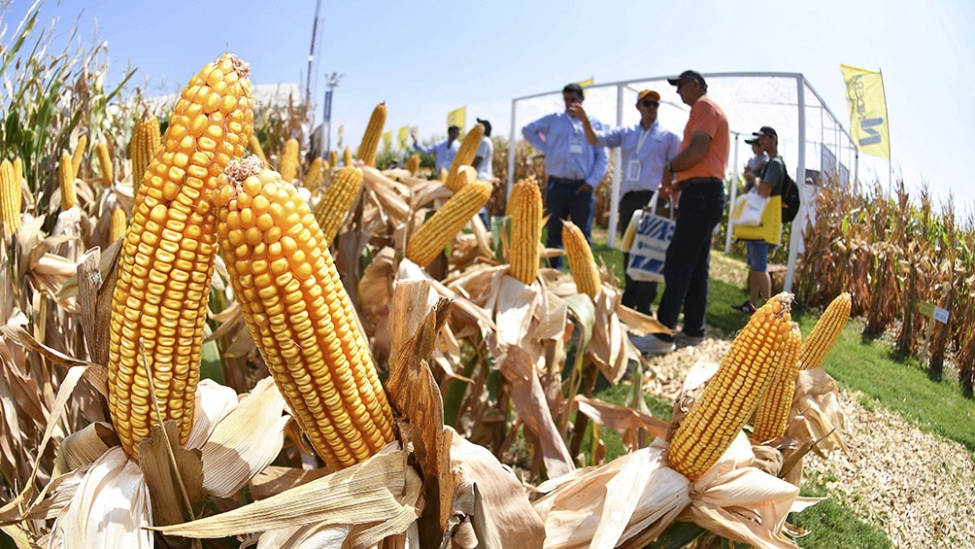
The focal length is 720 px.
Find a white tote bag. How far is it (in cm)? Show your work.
Position in the image: (650, 242)
Edge pixels: (643, 281), (657, 193)
Span in pixels = √((657 - 643)² + (281 - 193)²) = 89 px
True span ≈ 57.5 cm
Distance from the camera = focal length · true span / span in pixels = 720 · 57.5 / 89 = 465.2 cm
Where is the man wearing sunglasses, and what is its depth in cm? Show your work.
Position in the image: (691, 213)
Edge pixels: (670, 351), (703, 76)
Span in pixels = √((703 - 670)² + (351 - 76)²) = 277 px
True span ≈ 162.0 cm
Distance from the camera = focal length · true span / span in pixels = 720 · 162.0 / 277 = 421.1 cm
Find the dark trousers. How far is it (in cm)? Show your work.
Position in the image: (690, 255)
Edge pixels: (685, 332), (704, 181)
Span in pixels = √((704 - 685)² + (332 - 181)²) = 152 px
True span ≈ 90.0 cm
Distance from the camera = focal length · true span / span in pixels = 720 · 90.0 / 152 = 426.3 cm
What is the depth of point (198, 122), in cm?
141.5
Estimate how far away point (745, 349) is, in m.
1.832
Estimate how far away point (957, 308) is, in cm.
193.4
